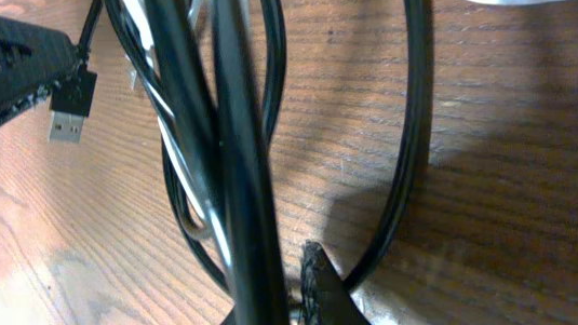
Prompt: Find out if the surface at (116, 242) is farther than 8 centimetres from the camera
(Y/N)
Response: Y.

Prompt: Let me know the depth of the surface at (333, 294). [centimetres] Just the number.
Response: 6.8

Prompt: What's the as-the-crow-flies distance from the surface at (197, 307) to the surface at (370, 215) in centimetres? Just the number.
Response: 10.3

